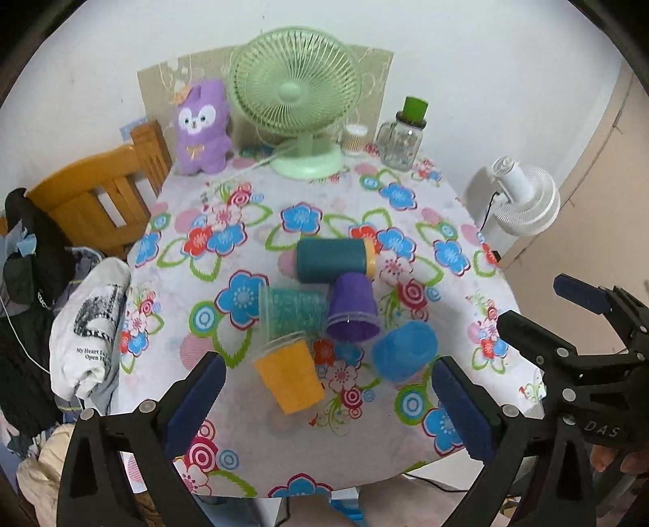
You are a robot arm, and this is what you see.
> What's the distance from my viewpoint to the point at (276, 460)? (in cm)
The point at (276, 460) sits about 24.6 centimeters away.
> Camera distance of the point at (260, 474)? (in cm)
Around 23.3 centimeters.
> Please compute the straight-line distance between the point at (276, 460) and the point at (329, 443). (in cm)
Around 7.1 centimeters, point to point.
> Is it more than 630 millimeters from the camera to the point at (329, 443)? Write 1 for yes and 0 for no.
0
